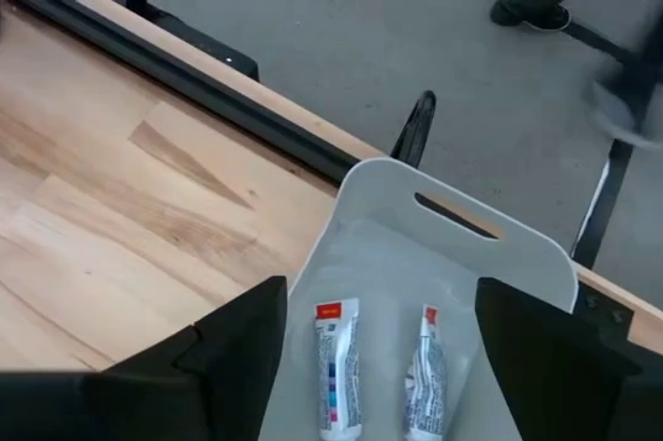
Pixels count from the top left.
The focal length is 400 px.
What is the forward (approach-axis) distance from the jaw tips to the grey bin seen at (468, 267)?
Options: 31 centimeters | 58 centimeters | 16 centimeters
16 centimeters

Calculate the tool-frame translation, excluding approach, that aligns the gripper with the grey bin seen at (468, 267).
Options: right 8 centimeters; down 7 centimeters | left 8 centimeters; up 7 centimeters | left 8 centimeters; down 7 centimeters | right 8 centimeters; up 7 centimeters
right 8 centimeters; down 7 centimeters

